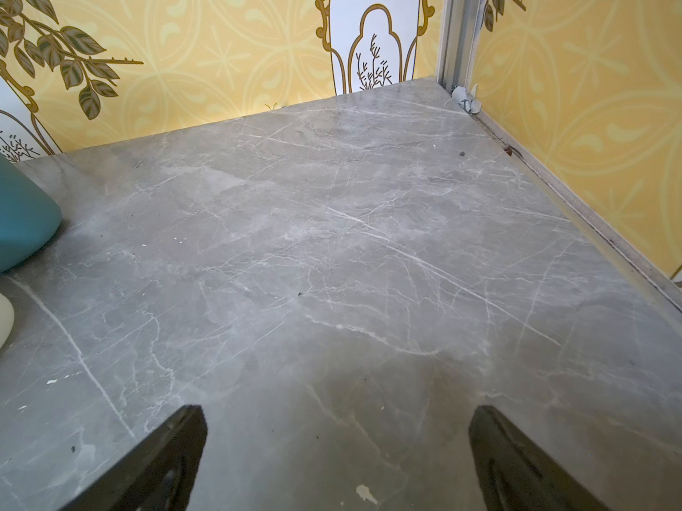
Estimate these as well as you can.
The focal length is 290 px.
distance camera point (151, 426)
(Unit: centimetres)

15.8 cm.

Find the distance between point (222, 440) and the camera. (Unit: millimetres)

150 mm.

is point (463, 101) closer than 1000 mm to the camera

Yes.

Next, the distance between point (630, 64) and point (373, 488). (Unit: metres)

0.333 m.

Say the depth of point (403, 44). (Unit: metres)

0.415 m.

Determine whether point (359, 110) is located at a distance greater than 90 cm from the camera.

No.

